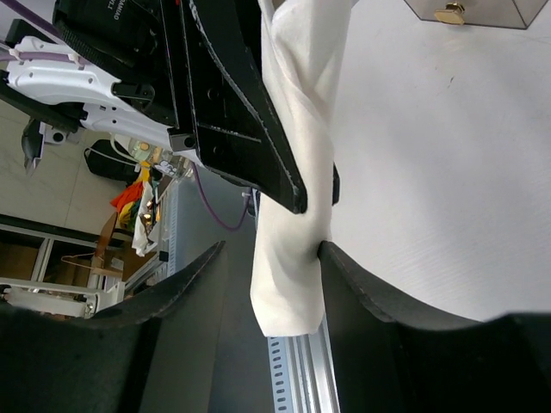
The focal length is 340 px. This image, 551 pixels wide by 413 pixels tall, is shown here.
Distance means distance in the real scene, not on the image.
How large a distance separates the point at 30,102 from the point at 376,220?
18.21 inches

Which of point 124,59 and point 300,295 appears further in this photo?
point 124,59

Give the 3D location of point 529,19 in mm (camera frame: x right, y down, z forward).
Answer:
(278, -211, 366)

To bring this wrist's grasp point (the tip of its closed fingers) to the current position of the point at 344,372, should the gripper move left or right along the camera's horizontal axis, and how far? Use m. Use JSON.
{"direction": "right", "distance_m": 0.022}

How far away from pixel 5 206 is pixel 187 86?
2813mm

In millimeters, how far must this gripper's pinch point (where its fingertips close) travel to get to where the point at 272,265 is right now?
18

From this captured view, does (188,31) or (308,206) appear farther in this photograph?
(188,31)

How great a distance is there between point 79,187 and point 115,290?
204.2cm

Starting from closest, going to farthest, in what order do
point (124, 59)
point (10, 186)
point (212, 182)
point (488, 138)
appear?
point (124, 59) → point (488, 138) → point (212, 182) → point (10, 186)

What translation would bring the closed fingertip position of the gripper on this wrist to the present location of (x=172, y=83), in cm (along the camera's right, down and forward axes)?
(-5.7, -8.9, 3.8)

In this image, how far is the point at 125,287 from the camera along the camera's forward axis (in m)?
1.061

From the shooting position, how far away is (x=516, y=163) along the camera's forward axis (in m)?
0.342

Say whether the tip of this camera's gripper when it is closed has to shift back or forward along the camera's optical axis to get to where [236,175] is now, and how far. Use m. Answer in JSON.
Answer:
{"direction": "forward", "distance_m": 0.026}

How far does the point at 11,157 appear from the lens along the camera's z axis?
8.068 ft

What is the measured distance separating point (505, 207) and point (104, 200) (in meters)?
2.997

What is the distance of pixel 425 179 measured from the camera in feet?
1.355

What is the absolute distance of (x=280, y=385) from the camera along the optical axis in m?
0.494

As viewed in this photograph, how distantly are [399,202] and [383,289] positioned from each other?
0.366 m

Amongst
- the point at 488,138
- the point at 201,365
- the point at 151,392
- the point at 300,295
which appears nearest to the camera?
the point at 151,392

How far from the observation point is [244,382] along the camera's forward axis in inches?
21.71

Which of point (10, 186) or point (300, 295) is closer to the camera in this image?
point (300, 295)

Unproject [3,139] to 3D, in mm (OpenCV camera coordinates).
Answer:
(-2028, -528, 2464)

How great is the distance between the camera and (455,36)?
17.30 inches

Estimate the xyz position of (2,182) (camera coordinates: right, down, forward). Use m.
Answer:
(-1.942, -0.200, 2.352)

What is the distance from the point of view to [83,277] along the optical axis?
2678 millimetres

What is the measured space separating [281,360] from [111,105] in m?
0.434

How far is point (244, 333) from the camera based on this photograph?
587mm
